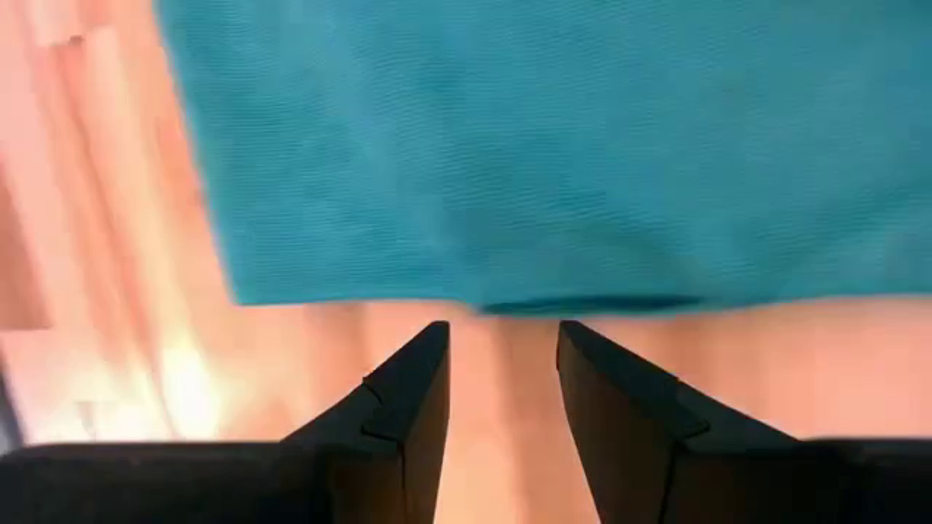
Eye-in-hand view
the towel at (x=554, y=146) L/R of the fingertips:
right
camera range to the towel at (x=554, y=146):
129 mm
Up/down (gripper camera) from the gripper's centerline to the towel at (x=554, y=146):
up
